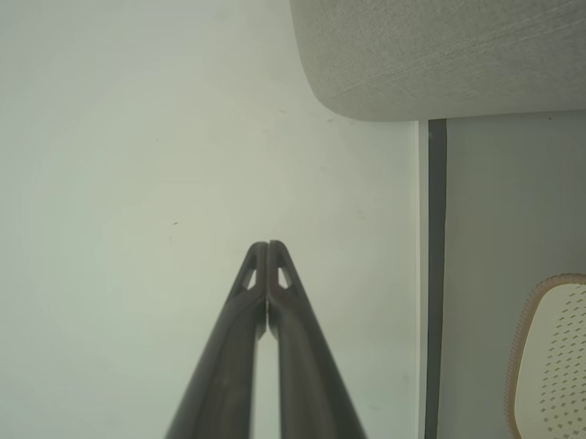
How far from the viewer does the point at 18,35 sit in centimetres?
49.2

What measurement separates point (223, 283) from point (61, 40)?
1.753 ft

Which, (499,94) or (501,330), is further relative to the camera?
(501,330)

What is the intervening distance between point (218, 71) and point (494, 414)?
879 mm

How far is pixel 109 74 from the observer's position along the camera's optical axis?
0.535 metres

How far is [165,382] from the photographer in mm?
612

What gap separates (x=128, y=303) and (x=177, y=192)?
0.260 m

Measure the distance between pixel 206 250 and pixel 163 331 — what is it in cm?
20.3

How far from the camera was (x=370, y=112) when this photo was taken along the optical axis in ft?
1.012

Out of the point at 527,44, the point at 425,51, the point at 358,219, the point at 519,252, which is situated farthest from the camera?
the point at 358,219

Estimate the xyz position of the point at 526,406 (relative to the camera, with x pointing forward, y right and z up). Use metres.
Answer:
(0.416, 0.342, -0.274)

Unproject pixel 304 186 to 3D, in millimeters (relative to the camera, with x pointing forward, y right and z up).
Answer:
(642, 25, 69)

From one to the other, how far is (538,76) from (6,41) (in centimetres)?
73.8

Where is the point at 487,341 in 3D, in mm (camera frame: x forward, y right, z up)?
(602, 398, -249)

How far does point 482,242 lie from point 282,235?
395 mm

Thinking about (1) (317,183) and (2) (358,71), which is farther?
(1) (317,183)

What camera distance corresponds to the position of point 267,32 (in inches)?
22.63

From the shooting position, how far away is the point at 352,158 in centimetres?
62.7

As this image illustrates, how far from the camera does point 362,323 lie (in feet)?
2.235

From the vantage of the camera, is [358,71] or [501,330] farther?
[501,330]

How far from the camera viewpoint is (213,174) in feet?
1.987

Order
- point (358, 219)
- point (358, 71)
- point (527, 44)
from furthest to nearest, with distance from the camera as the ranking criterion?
point (358, 219) > point (358, 71) > point (527, 44)

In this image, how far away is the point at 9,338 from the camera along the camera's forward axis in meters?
0.558
